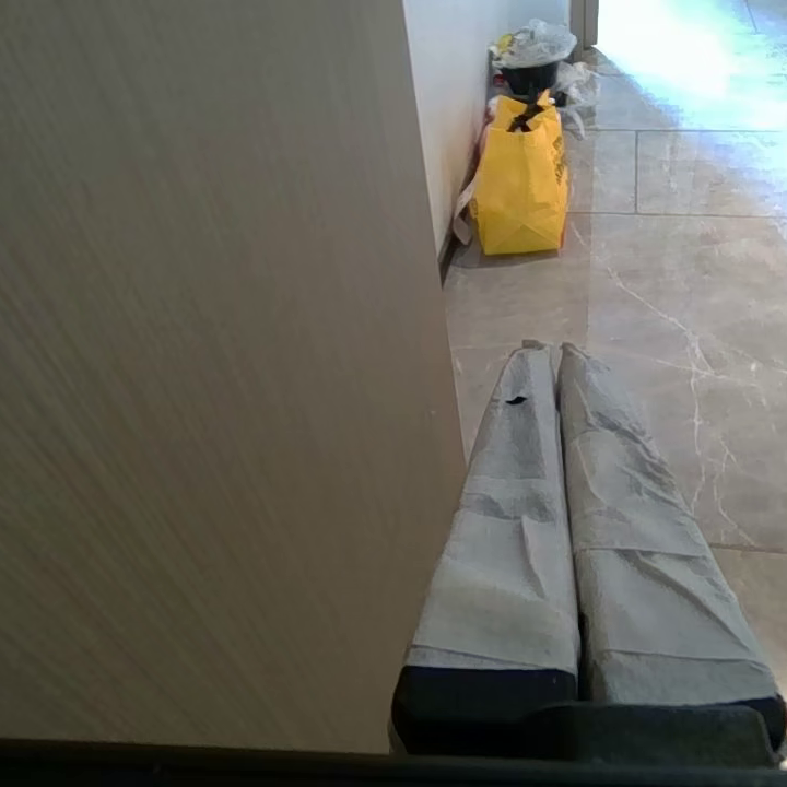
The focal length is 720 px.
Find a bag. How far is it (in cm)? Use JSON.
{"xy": [521, 173], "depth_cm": 127.4}
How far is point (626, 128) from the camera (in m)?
1.814
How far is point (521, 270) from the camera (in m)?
1.382
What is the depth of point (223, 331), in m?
0.209
